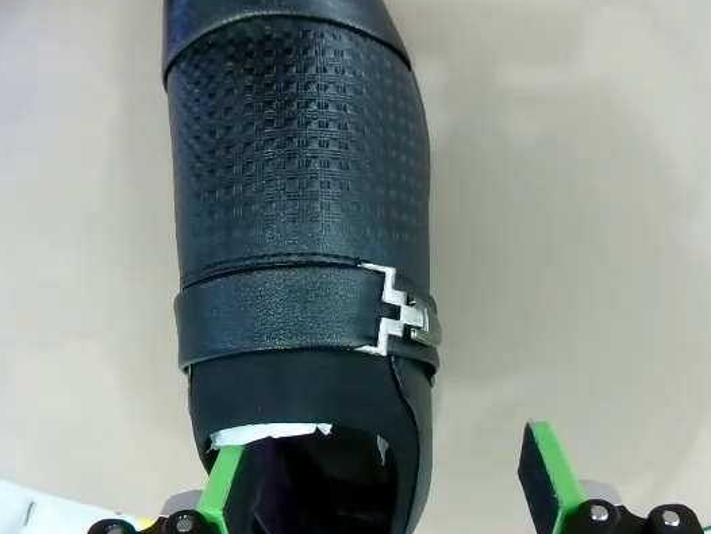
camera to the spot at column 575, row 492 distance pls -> 3.8 inches.
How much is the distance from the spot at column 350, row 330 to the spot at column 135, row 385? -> 7.2 inches.
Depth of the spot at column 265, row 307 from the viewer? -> 4.9 inches.
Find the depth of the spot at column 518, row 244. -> 7.7 inches.
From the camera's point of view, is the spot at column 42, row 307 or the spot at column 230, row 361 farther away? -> The spot at column 42, row 307.
